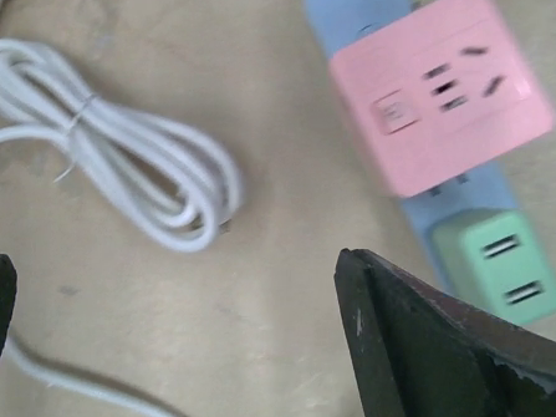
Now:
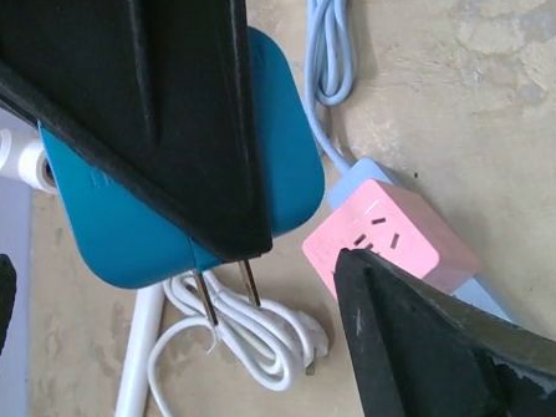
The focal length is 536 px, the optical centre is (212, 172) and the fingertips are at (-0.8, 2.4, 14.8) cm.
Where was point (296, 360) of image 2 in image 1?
[222, 214]
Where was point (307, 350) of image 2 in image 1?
[234, 198]
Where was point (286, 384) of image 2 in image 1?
[203, 244]
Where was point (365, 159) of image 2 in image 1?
out of view
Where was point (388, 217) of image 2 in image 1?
[493, 47]
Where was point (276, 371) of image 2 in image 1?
[183, 224]
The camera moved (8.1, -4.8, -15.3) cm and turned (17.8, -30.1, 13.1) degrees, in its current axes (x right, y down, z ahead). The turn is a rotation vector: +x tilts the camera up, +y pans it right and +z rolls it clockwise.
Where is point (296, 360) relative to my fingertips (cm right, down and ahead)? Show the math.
In image 1: (222, 214)
Lens distortion: small
Corrected for the turn = (222, 214) rotated by (-17.8, 30.1, -13.1) degrees = (587, 376)
Shift in x = 587 - 296 = 291 px
Pixels from centre = 587 - 212 = 375 px
Depth = (focal length * move right - pixels from centre * move ahead) / shift = (536 * 8.1 - 375 * (-15.3)) / 291 = (4341.6 - (-5737.5)) / 291 = 10079.1 / 291 = 34.6 cm
Right of the camera = (x - centre x) * depth / focal length = (296 - 212) * 34.6 / 536 = 5.4 cm
Down from the camera = (y - centre y) * depth / focal length = (360 - 172) * 34.6 / 536 = 12.1 cm
From the fingertips = (right, down, depth) - fingertips = (5.4, 12.1, 34.6) - (-0.8, 2.4, 14.8) = (6.2, 9.7, 19.8) cm
Is that point where the fingertips would close? no
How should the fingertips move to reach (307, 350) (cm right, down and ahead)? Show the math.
In image 1: (234, 198)
Lens distortion: small
Corrected for the turn = (234, 198) rotated by (-17.8, 30.1, -13.1) degrees = (597, 352)
Shift in x = 597 - 307 = 290 px
Pixels from centre = 597 - 212 = 385 px
Depth = (focal length * move right - pixels from centre * move ahead) / shift = (536 * 8.1 - 385 * (-15.3)) / 290 = (4341.6 - (-5890.5)) / 290 = 10232.1 / 290 = 35.3 cm
Right of the camera = (x - centre x) * depth / focal length = (307 - 212) * 35.3 / 536 = 6.3 cm
Down from the camera = (y - centre y) * depth / focal length = (350 - 172) * 35.3 / 536 = 11.7 cm
From the fingertips = (right, down, depth) - fingertips = (6.3, 11.7, 35.3) - (-0.8, 2.4, 14.8) = (7.1, 9.3, 20.5) cm
Is that point where the fingertips would close? no
